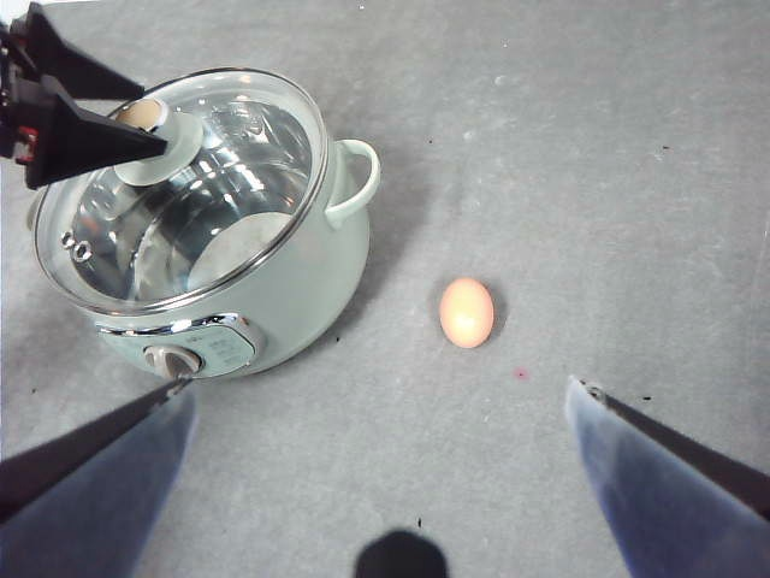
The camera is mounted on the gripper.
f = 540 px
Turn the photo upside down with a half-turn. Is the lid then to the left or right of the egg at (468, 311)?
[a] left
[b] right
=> b
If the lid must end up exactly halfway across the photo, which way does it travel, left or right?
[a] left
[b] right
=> b
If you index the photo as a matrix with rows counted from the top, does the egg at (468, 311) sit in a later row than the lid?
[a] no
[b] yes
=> b
